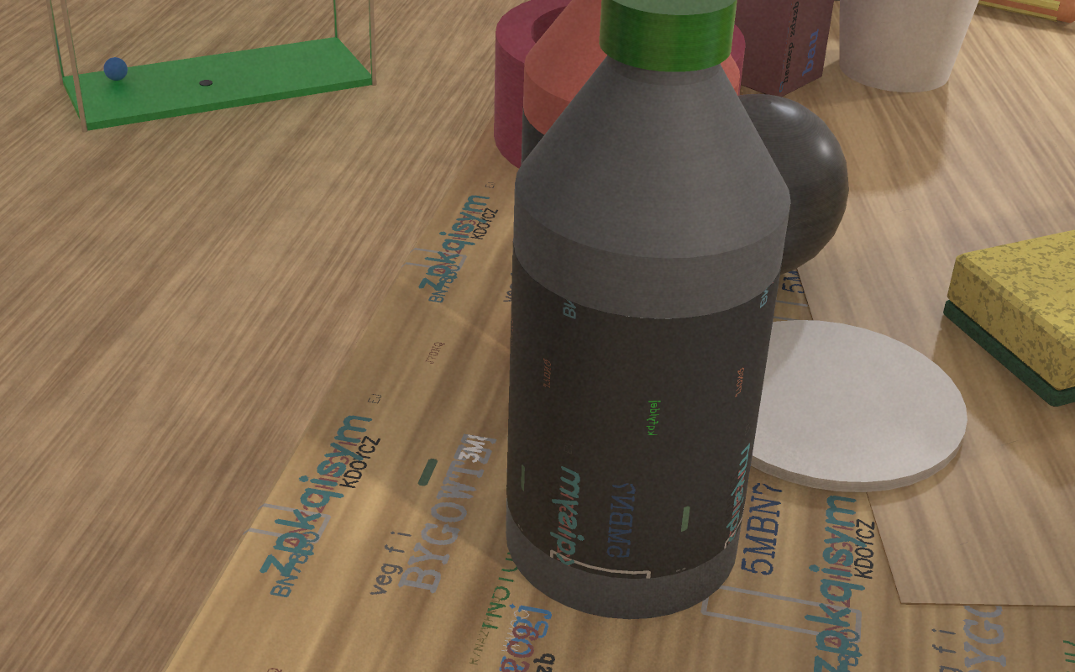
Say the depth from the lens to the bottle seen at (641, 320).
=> The depth is 0.317 m.
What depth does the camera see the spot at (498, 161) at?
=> Maybe 0.589 m.
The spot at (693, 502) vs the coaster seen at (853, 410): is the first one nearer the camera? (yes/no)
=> Yes.
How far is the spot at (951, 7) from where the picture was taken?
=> It's 0.632 m away.
